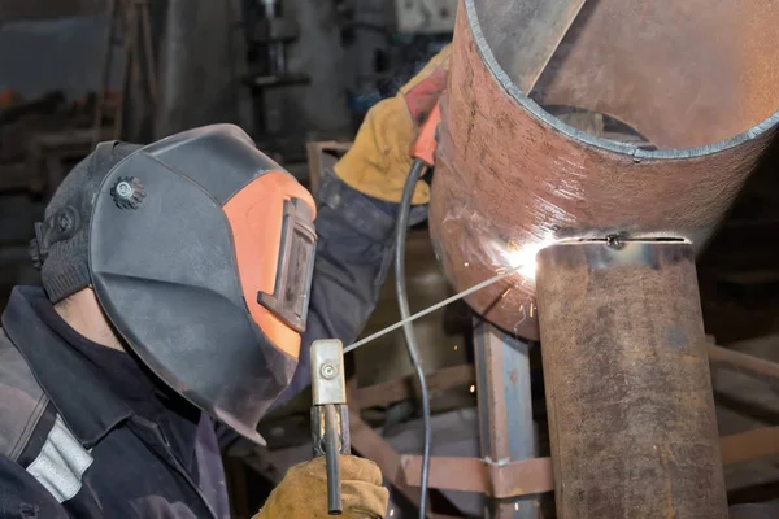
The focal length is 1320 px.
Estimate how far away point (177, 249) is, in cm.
137.5
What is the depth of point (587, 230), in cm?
117.5
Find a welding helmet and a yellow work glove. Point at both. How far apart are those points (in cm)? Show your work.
Welding helmet: pixel (207, 267), depth ≈ 137.9 cm
Yellow work glove: pixel (394, 136), depth ≈ 154.8 cm
Difference across the image ≈ 24.9 cm
Depth difference = 154.8 − 137.9 = 16.9 cm
Total distance = √(difference across the image² + depth difference²) = √(24.9² + 16.9²) = 30.1 cm
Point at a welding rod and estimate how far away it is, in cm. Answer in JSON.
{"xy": [432, 308], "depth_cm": 133.5}
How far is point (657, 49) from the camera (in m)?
1.396
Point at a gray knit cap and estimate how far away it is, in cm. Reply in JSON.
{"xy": [73, 223], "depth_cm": 138.2}
